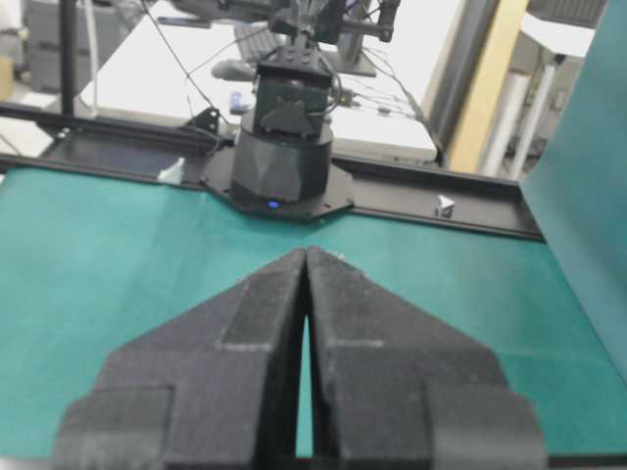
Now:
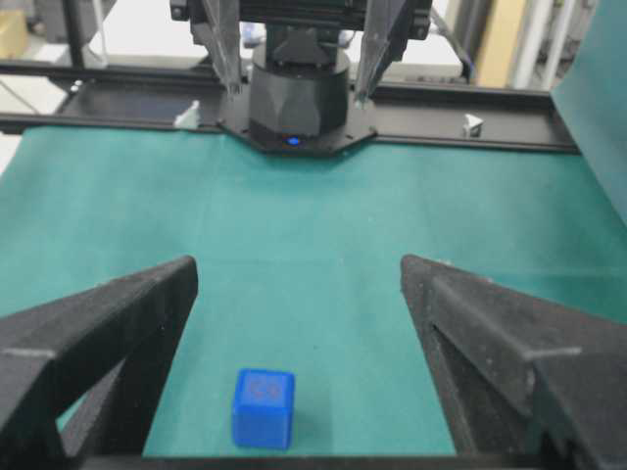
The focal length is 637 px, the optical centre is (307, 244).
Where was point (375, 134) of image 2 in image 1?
[352, 205]
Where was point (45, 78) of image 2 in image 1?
[32, 123]
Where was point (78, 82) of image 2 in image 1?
[66, 130]
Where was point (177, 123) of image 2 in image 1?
[161, 178]
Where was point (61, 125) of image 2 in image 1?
[45, 169]
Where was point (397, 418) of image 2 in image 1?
out of view
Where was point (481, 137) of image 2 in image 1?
[452, 218]
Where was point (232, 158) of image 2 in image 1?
[212, 215]
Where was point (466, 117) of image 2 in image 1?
[439, 197]
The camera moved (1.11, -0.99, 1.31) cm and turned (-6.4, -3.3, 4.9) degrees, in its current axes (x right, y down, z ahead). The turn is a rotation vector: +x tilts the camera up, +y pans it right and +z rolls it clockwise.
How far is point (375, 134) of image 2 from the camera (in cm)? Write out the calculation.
Same point in image 1: (352, 205)
Lens distortion: small
Without the rotation = (352, 205) rotated by (6.4, 3.3, -4.9) degrees = (383, 127)
Shift in x = 383 - 375 = 8 px, too small to triangulate
Estimated depth: about 75.5 cm
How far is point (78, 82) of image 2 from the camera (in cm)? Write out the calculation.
Same point in image 1: (66, 130)
Lens distortion: small
Without the rotation = (66, 130) rotated by (6.4, 3.3, -4.9) degrees = (90, 78)
Shift in x = 90 - 78 = 12 px
Pixels from centre = 90 - 307 = -217 px
Depth = (focal length * move right - pixels from centre * move ahead) / shift = (637 * 1.11 - (-217) * 1.31) / 12 = (707.07 - (-284.27)) / 12 = 991.34 / 12 = 82.6 cm
